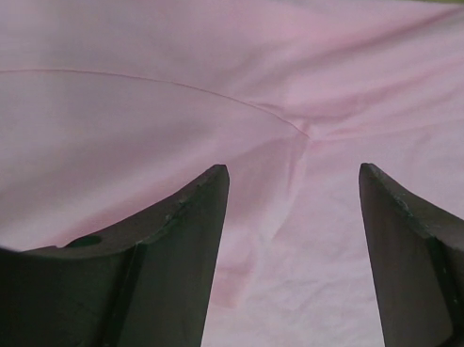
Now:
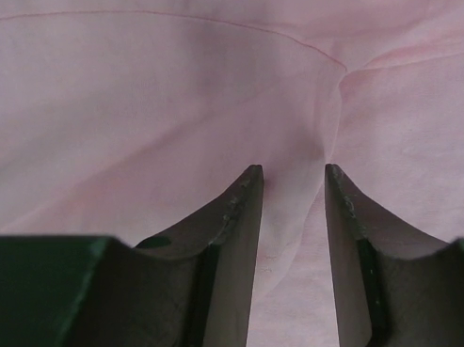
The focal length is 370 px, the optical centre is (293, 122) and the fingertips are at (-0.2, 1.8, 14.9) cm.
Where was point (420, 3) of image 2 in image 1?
[351, 103]
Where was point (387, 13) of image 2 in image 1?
[335, 106]
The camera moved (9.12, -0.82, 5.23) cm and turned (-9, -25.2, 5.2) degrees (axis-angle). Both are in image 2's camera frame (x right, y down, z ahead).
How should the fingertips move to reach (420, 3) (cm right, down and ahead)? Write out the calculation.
Same point in image 1: (351, 103)
Lens distortion: small
Without the rotation = (351, 103) rotated by (9, 25.2, -5.2) degrees = (542, 18)
Disparity in x = 542 − 420 = 122 px
Pixels from centre = 542 − 293 = 249 px
Depth = (focal length × move right − pixels from centre × move ahead) ÷ disparity = (370 × 9.12 − 249 × 5.23) ÷ 122 = (3374.4 − 1302.27) ÷ 122 = 2072.13 ÷ 122 = 17.0 cm
Right of the camera = (x − centre x) × depth ÷ focal length = (420 − 293) × 17.0 ÷ 370 = 5.8 cm
Down from the camera = (y − centre y) × depth ÷ focal length = (3 − 122) × 17.0 ÷ 370 = -5.5 cm
From the fingertips = (right, down, depth) − fingertips = (5.8, -5.5, 17.0) − (-0.2, 1.8, 14.9) = (6.0, -7.3, 2.1) cm
Is that point where the fingertips would close? no
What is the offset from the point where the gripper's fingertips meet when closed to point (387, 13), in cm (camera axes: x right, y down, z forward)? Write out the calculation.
Same point in image 1: (335, 106)
Lens distortion: small
Without the rotation = (335, 106) rotated by (9, 25.2, -5.2) degrees = (520, 25)
Disparity in x = 520 − 387 = 133 px
Pixels from centre = 520 − 293 = 227 px
Depth = (focal length × move right − pixels from centre × move ahead) ÷ disparity = (370 × 9.12 − 227 × 5.23) ÷ 133 = (3374.4 − 1187.21) ÷ 133 = 2187.19 ÷ 133 = 16.4 cm
Right of the camera = (x − centre x) × depth ÷ focal length = (387 − 293) × 16.4 ÷ 370 = 4.2 cm
Down from the camera = (y − centre y) × depth ÷ focal length = (13 − 122) × 16.4 ÷ 370 = -4.8 cm
From the fingertips = (right, down, depth) − fingertips = (4.2, -4.8, 16.4) − (-0.2, 1.8, 14.9) = (4.4, -6.6, 1.5) cm
Is that point where the fingertips would close? no
